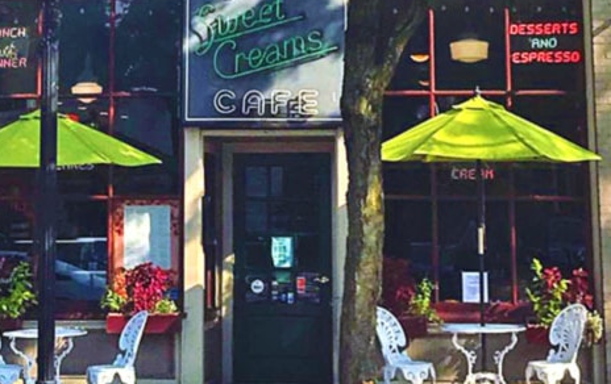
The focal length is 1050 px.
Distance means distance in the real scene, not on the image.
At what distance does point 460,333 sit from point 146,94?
14.0ft

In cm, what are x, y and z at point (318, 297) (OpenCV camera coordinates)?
(14, 121, 1194)

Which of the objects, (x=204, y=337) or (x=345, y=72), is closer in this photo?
(x=345, y=72)

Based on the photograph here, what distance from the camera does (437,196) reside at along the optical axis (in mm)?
11407

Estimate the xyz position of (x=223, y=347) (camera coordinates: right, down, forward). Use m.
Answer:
(-0.95, 1.79, 12.01)

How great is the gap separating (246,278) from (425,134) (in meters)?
3.07

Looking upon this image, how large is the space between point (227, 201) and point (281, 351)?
184 cm

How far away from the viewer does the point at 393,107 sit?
37.9ft

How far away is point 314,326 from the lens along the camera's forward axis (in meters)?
11.9

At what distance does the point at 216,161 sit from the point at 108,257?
66.4 inches

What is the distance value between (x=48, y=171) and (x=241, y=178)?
148 inches

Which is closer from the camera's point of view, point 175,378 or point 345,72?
point 345,72

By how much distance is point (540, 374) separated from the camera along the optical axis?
10.3m

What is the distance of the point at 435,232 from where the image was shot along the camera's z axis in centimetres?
1138

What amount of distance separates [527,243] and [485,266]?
1.75 ft

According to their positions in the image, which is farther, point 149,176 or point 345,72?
point 149,176

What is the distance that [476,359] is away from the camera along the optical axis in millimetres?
11045

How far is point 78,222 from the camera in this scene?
1149cm

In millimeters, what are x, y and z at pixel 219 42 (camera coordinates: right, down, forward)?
(-941, -1630, 11384)

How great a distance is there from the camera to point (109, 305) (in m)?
11.1

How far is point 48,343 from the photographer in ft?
28.6
